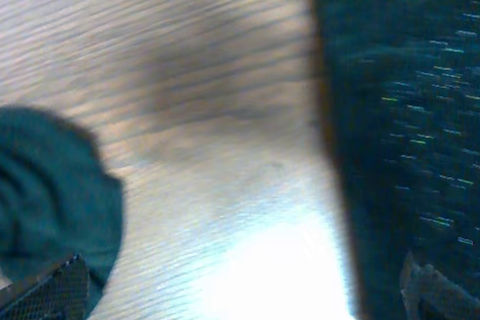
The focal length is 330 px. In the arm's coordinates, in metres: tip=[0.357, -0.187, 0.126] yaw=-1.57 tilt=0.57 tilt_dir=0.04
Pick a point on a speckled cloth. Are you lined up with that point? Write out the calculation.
Speckled cloth: pixel (441, 35)
Where the gripper would land: (240, 222)
Error right in the image ≈ 0.143 m
Error up in the image ≈ 0.132 m
Image right, in the arm's axes = (cos(yaw), sin(yaw)) = (cos(-1.57), sin(-1.57)) = (0.001, -1.000)
Image up, in the arm's axes = (-sin(yaw), cos(yaw)) = (1.000, 0.001)
Move = error right · image right + error up · image up = 0.143 · (0.001, -1.000) + 0.132 · (1.000, 0.001) = (0.132, -0.143) m
Goal = tip + move = (0.357, -0.187) + (0.132, -0.143) = (0.489, -0.330) m
Length of the move = √(0.132² + (-0.143)²) = 0.195 m
Lined up (within 0.02 m)? 0.195 ≥ 0.02, so no
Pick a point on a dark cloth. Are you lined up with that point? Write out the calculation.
Dark cloth: pixel (17, 195)
Where the gripper would land: (240, 222)
Error right in the image ≈ -0.149 m
Error up in the image ≈ 0.017 m
Image right, in the arm's axes = (cos(yaw), sin(yaw)) = (cos(-1.57), sin(-1.57)) = (0.001, -1.000)
Image up, in the arm's axes = (-sin(yaw), cos(yaw)) = (1.000, 0.001)
Move = error right · image right + error up · image up = -0.149 · (0.001, -1.000) + 0.017 · (1.000, 0.001) = (0.017, 0.149) m
Goal = tip + move = (0.357, -0.187) + (0.017, 0.149) = (0.374, -0.038) m
Length of the move = √(0.017² + 0.149²) = 0.150 m
Lined up (within 0.02 m)? 0.150 ≥ 0.02, so no
